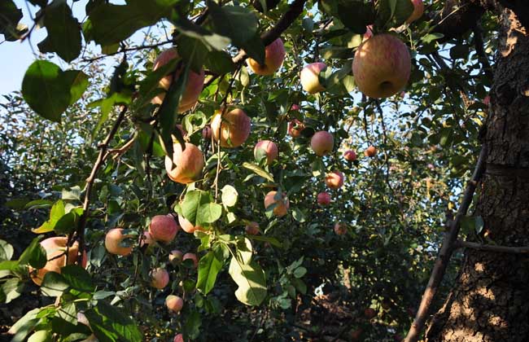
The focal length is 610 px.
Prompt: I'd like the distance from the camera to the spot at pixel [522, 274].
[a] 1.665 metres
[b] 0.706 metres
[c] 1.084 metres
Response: c

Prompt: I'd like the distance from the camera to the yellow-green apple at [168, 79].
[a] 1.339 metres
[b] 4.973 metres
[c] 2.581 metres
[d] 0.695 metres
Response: d

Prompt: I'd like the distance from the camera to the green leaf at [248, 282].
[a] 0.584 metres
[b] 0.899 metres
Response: b

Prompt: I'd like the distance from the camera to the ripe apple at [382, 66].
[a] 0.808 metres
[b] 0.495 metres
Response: a

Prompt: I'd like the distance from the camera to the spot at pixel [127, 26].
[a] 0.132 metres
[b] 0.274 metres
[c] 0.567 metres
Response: c

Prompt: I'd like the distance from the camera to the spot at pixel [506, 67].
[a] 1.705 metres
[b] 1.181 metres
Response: b

